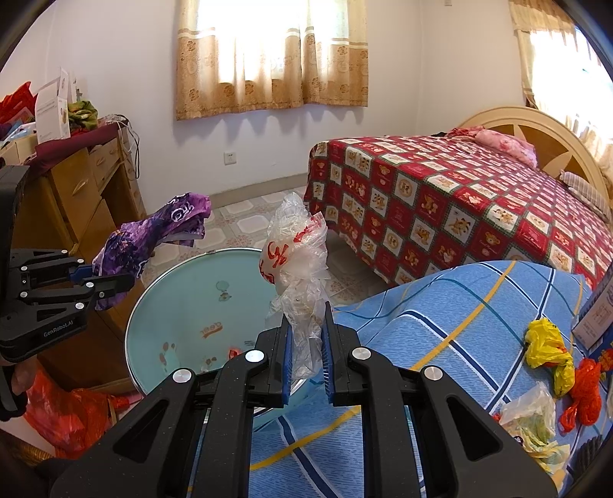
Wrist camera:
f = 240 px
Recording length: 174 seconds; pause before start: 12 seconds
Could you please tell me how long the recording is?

The recording is 174 seconds long.

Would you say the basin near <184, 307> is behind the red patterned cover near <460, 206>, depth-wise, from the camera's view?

No

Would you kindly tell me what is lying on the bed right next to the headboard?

Pillows are lying on the bed next to the headboard.

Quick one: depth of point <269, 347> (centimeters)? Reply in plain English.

8.2 cm or so.

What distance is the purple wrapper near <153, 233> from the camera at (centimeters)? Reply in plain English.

Close to 17.7 cm.

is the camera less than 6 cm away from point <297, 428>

No

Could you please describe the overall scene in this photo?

This is a bedroom with pale walls, a tiled floor and curtained windows, with a bed in the background. In the foreground, black gripper arms are near a round basin and a blue striped cloth, and crumpled plastic items are being held or lying around. A wooden piece of furniture with things piled on top stands on the left.

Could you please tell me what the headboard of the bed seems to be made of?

Light-coloured wood

